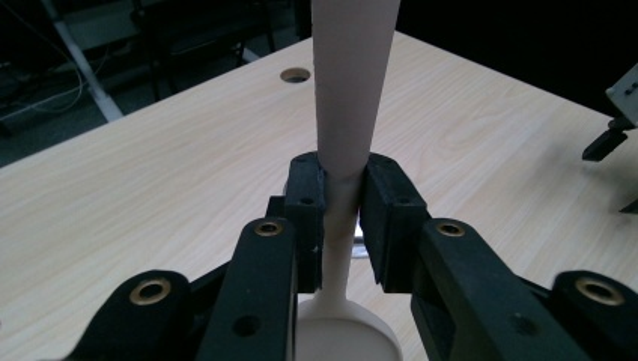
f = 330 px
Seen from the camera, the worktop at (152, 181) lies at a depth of three hundred seventy-eight millimetres.
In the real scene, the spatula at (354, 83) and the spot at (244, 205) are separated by two hundred ninety-eight millimetres, point to point.
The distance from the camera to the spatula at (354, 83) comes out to seventy-five millimetres.
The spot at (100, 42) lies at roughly one thousand three hundred ninety-two millimetres from the camera.
